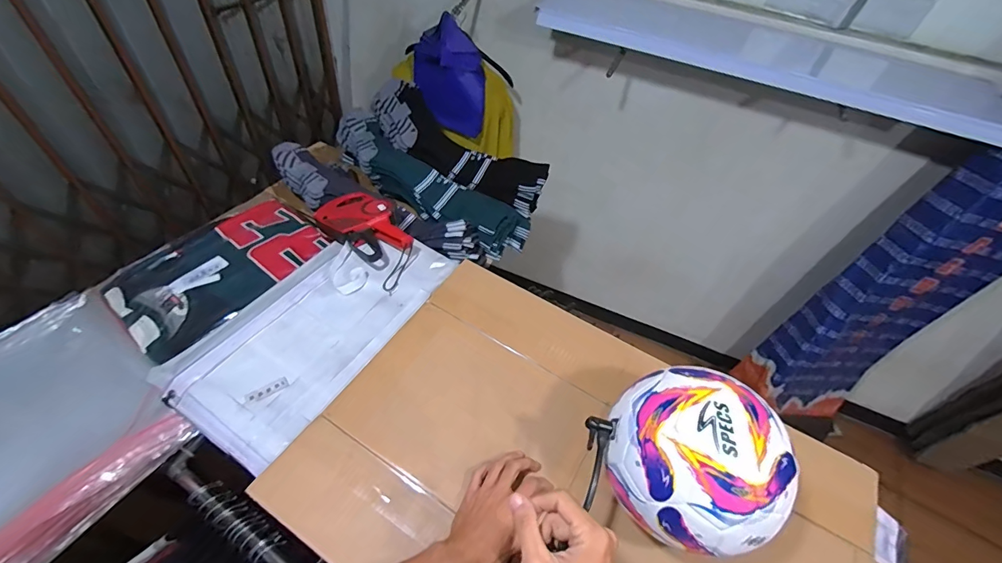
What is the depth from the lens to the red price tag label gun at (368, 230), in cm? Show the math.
Edge pixels: (316, 210), (396, 288)
Actual span parallel to the image plane ≈ 22.5 cm
Apparent span = sqrt((396 - 316)^2 + (288 - 210)^2) = 112 px
Focal length ≈ 420 px
Depth = focal length * actual span / apparent span = 420 * 22.5 / 112 = 84.4 cm
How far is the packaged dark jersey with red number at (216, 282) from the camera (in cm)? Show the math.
Edge pixels: (129, 332), (300, 215)
Actual span parallel to the image plane ≈ 41.1 cm
Apparent span = sqrt((300 - 129)^2 + (332 - 215)^2) = 207 px
Depth = focal length * actual span / apparent span = 420 * 41.1 / 207 = 83.4 cm
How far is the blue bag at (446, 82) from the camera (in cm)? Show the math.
Edge pixels: (412, 45), (480, 133)
Actual span parallel to the image plane ≈ 35.4 cm
Apparent span = sqrt((480 - 412)^2 + (133 - 45)^2) = 111 px
Depth = focal length * actual span / apparent span = 420 * 35.4 / 111 = 133.9 cm
